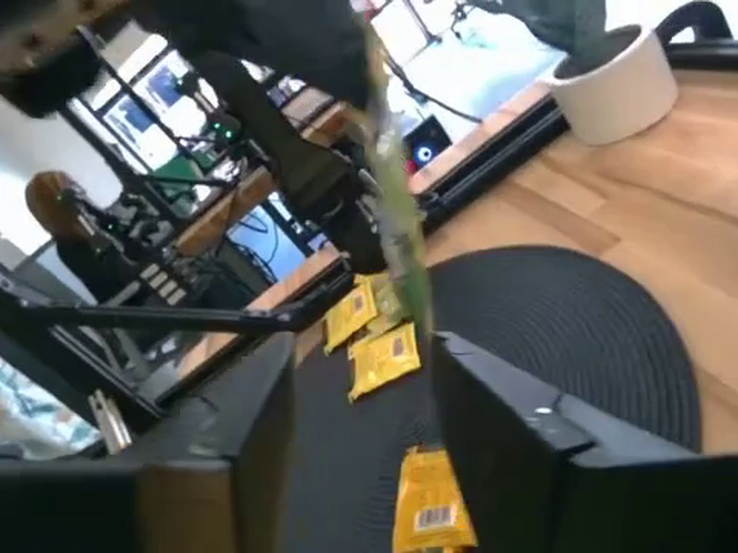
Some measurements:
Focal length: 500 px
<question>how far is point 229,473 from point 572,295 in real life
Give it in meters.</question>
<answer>0.369 m</answer>
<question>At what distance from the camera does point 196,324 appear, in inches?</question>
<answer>Roughly 22.8 in from the viewpoint.</answer>
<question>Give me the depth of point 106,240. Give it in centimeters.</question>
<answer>Roughly 175.3 cm.</answer>
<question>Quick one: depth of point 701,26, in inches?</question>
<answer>Somewhere near 20.7 in.</answer>
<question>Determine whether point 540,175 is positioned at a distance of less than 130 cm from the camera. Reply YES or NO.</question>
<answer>YES</answer>
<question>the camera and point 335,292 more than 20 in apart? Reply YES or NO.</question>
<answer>YES</answer>
